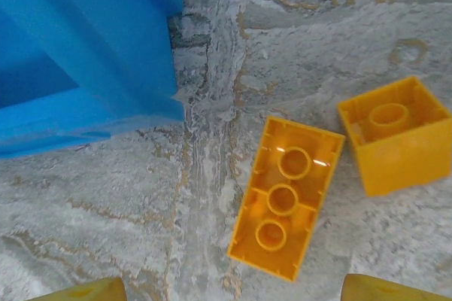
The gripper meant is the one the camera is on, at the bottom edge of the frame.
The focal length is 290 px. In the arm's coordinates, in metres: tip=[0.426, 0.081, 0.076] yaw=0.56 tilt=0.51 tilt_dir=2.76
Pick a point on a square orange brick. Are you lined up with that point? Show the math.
Square orange brick: pixel (395, 134)
Where the gripper would land: (260, 257)
Offset right in the picture ≈ 0.053 m
Offset up in the picture ≈ 0.051 m
Picture right, in the arm's axes = (cos(yaw), sin(yaw)) = (cos(0.56), sin(0.56)) = (0.847, 0.531)
Picture up, in the arm's axes = (-sin(yaw), cos(yaw)) = (-0.531, 0.847)
Move = offset right × picture right + offset up × picture up = 0.053 × (0.847, 0.531) + 0.051 × (-0.531, 0.847) = (0.018, 0.071) m
Target = tip + move = (0.426, 0.081) + (0.018, 0.071) = (0.444, 0.152) m
Length of the move = √(0.018² + 0.071²) = 0.073 m
Lined up (within 0.02 m)? 0.073 ≥ 0.02, so no
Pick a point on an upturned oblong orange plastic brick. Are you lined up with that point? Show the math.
Upturned oblong orange plastic brick: pixel (284, 198)
Where the gripper would land: (260, 257)
Offset right in the picture ≈ 0.010 m
Offset up in the picture ≈ 0.026 m
Picture right, in the arm's axes = (cos(yaw), sin(yaw)) = (cos(0.56), sin(0.56)) = (0.847, 0.531)
Picture up, in the arm's axes = (-sin(yaw), cos(yaw)) = (-0.531, 0.847)
Move = offset right × picture right + offset up × picture up = 0.010 × (0.847, 0.531) + 0.026 × (-0.531, 0.847) = (-0.005, 0.027) m
Target = tip + move = (0.426, 0.081) + (-0.005, 0.027) = (0.421, 0.108) m
Length of the move = √((-0.005)² + 0.027²) = 0.027 m
Lined up (within 0.02 m)? 0.027 ≥ 0.02, so no
